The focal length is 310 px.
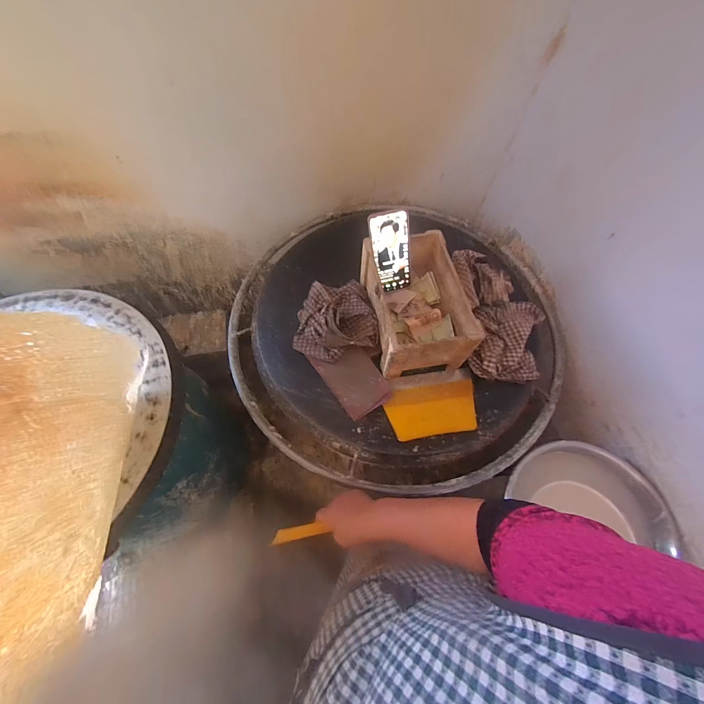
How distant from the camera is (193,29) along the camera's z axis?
567mm

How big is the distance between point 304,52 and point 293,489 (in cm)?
133.1

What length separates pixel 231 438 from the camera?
1.220 m

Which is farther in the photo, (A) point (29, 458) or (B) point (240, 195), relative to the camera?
(B) point (240, 195)

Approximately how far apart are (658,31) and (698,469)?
689 mm

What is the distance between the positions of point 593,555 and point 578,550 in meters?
0.011

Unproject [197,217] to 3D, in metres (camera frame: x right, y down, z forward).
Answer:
(-0.432, -0.379, 0.859)

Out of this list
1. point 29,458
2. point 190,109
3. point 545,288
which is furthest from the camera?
point 545,288

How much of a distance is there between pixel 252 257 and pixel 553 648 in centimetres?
106.8

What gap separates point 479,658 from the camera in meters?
0.183

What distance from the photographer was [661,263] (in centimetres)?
47.3

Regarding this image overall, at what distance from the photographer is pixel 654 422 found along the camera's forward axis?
0.584m

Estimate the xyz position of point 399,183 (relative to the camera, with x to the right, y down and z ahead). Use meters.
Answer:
(0.136, -0.487, 0.886)

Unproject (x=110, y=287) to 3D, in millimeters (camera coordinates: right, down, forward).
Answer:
(-801, -216, 1016)

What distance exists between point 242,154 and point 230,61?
0.170m

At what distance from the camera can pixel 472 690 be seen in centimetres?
17.8

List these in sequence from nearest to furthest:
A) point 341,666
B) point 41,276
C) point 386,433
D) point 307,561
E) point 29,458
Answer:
point 341,666, point 29,458, point 386,433, point 41,276, point 307,561

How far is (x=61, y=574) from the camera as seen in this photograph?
35.4 centimetres

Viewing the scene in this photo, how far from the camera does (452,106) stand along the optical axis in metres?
0.745

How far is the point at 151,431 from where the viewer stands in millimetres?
597

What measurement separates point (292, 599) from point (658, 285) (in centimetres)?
136.5

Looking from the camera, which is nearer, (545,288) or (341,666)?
(341,666)

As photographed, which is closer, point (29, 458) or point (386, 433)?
point (29, 458)
